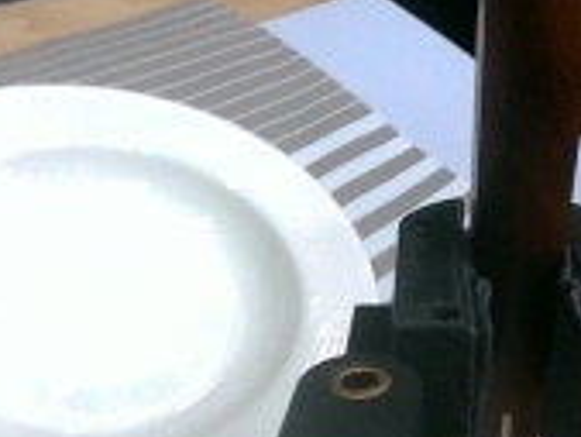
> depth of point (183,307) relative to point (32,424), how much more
2.1 inches
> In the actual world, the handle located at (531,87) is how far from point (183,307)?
10.3 inches
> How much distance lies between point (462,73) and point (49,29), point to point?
10.5 inches
